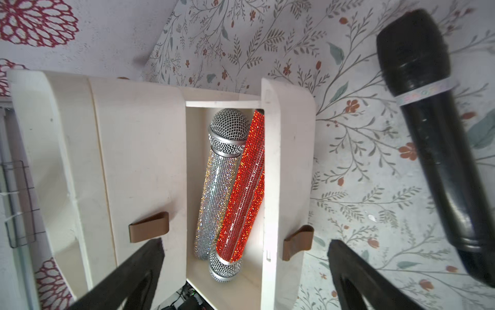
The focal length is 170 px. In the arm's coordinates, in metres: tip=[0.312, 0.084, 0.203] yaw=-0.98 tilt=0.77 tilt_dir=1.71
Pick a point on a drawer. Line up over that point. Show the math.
Drawer: at (116, 141)
Spot straight below the gripper: (338, 174)
Error right in the picture ≈ -0.136 m
Error up in the picture ≈ 0.049 m
Picture right, in the arm's axes = (cos(yaw), sin(yaw)) = (cos(-0.98), sin(-0.98)) = (0.557, -0.830)
Picture up, in the arm's axes = (-sin(yaw), cos(yaw)) = (0.830, 0.557)
Move = error right · picture right + error up · picture up = -0.136 · (0.557, -0.830) + 0.049 · (0.830, 0.557) = (-0.035, 0.140) m
Target = tip + move = (0.312, 0.084) + (-0.035, 0.140) = (0.277, 0.224) m
Distance to move = √((-0.035)² + 0.140²) = 0.144 m
Lined up to begin with (within 0.02 m)? 0.144 ≥ 0.02, so no
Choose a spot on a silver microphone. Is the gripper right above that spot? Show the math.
Silver microphone: at (229, 126)
Spot straight below the gripper: (338, 174)
Error right in the picture ≈ -0.086 m
Error up in the picture ≈ 0.061 m
Picture right, in the arm's axes = (cos(yaw), sin(yaw)) = (cos(-0.98), sin(-0.98)) = (0.557, -0.830)
Picture up, in the arm's axes = (-sin(yaw), cos(yaw)) = (0.830, 0.557)
Move = error right · picture right + error up · picture up = -0.086 · (0.557, -0.830) + 0.061 · (0.830, 0.557) = (0.003, 0.105) m
Target = tip + move = (0.312, 0.084) + (0.003, 0.105) = (0.315, 0.189) m
Distance to move = √(0.003² + 0.105²) = 0.105 m
Lined up (within 0.02 m)? 0.105 ≥ 0.02, so no
